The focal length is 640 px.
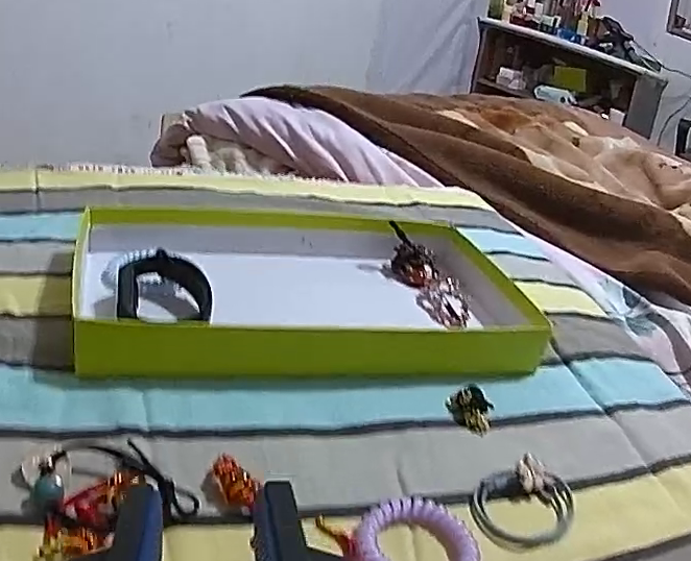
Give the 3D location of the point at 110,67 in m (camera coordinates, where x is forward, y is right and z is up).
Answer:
(1.390, -0.535, 0.519)

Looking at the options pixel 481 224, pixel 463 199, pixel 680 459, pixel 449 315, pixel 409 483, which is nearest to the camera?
pixel 409 483

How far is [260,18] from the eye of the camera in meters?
1.661

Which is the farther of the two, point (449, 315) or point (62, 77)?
point (62, 77)

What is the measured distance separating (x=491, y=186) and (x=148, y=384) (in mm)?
655

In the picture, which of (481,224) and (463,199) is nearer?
(481,224)

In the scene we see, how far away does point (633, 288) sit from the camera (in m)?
0.710

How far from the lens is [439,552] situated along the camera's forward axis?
250 mm

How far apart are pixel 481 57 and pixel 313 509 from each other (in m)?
2.561

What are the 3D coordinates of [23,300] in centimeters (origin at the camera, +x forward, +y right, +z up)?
(34.6, -18.9, -1.0)

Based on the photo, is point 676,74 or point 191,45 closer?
point 191,45

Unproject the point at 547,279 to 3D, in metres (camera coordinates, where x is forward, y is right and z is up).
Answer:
(0.526, 0.172, 0.003)

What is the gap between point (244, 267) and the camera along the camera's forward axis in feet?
1.430

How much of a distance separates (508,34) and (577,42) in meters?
0.295

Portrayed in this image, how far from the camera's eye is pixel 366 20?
6.485 ft

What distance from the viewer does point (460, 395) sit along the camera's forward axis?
344 mm

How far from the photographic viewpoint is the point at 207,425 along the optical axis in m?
0.289

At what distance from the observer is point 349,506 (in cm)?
26.4

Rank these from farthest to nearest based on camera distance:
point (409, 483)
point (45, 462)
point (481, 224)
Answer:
1. point (481, 224)
2. point (409, 483)
3. point (45, 462)

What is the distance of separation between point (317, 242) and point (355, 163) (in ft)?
1.122

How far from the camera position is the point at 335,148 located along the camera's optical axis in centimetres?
80.7

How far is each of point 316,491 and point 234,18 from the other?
157.7cm

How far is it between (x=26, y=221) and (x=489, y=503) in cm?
37.6
